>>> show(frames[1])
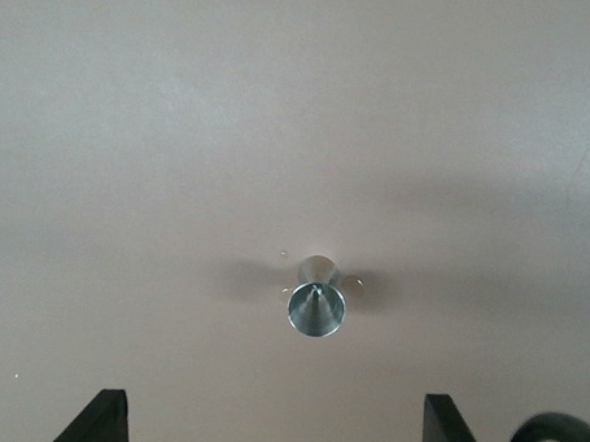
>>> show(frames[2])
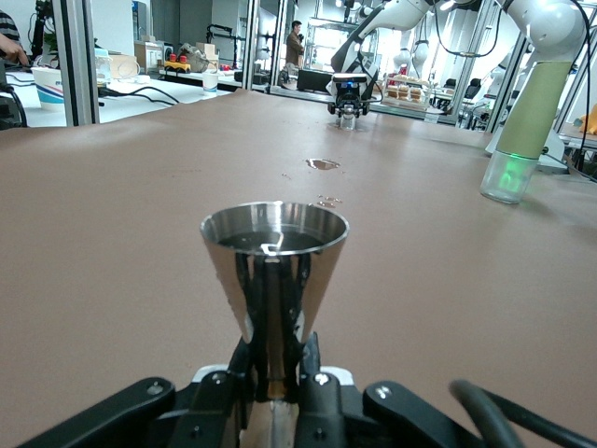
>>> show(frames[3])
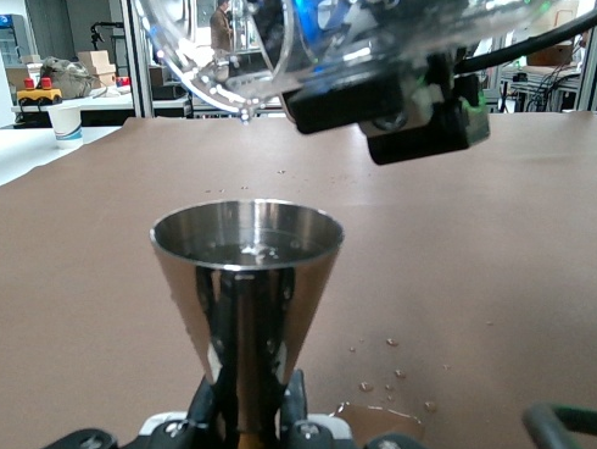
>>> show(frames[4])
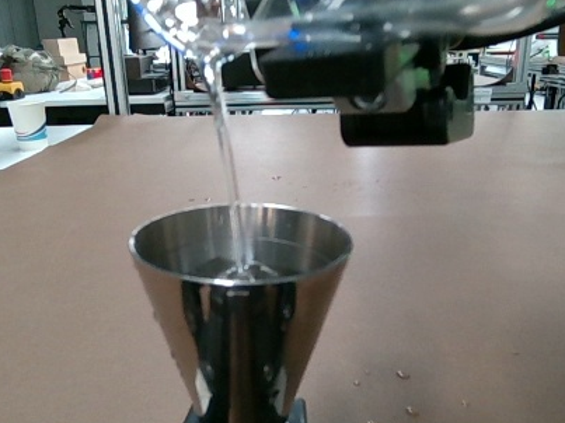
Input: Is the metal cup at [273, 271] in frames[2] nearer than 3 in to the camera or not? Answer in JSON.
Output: {"result": false}
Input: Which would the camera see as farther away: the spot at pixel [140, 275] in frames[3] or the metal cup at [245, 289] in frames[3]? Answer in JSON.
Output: {"result": "spot at pixel [140, 275] in frames[3]"}
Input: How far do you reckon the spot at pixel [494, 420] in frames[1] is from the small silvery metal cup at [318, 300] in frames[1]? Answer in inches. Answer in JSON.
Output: {"result_in": 10.8}
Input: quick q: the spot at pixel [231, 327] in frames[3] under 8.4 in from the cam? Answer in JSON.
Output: {"result": true}
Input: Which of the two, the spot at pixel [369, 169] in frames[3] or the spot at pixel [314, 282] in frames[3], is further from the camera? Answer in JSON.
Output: {"result": "spot at pixel [369, 169] in frames[3]"}
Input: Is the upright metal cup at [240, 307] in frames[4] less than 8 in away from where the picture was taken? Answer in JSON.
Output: {"result": true}
